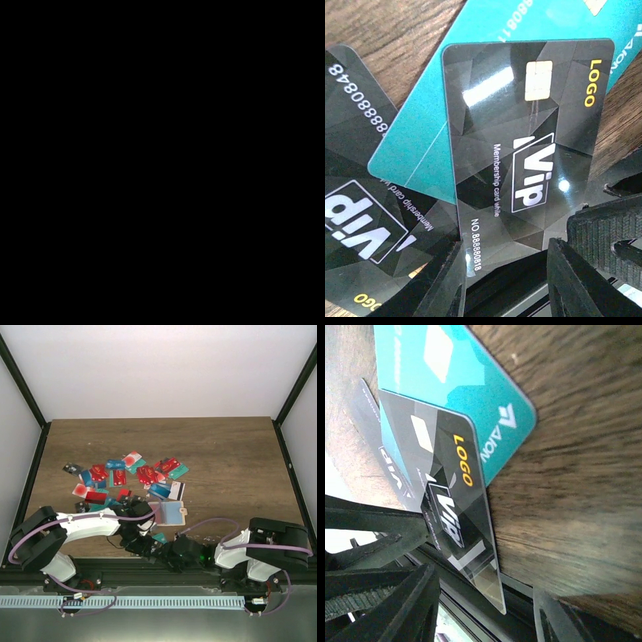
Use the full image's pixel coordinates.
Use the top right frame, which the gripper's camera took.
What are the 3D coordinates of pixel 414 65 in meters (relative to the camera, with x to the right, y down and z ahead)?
(-0.016, -0.022, 0.064)

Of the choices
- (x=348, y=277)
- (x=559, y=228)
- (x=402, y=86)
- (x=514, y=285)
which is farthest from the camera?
(x=514, y=285)

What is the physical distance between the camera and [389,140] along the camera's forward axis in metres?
0.070

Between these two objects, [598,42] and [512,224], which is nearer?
[598,42]

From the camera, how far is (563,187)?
3.93 inches

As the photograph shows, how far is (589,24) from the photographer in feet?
0.238

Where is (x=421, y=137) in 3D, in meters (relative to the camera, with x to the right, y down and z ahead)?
(-0.017, -0.006, 0.072)

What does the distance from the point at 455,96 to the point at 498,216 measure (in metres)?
0.047

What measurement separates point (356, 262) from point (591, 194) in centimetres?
9.3

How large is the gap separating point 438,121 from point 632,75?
0.228 feet

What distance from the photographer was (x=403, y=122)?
0.225 ft

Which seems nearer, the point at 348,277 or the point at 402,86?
the point at 402,86

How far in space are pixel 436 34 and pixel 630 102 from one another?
7.4 cm

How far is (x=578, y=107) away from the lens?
0.085 metres

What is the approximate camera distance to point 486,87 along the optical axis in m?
0.072

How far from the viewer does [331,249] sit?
0.259 feet

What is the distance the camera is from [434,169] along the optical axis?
0.255ft
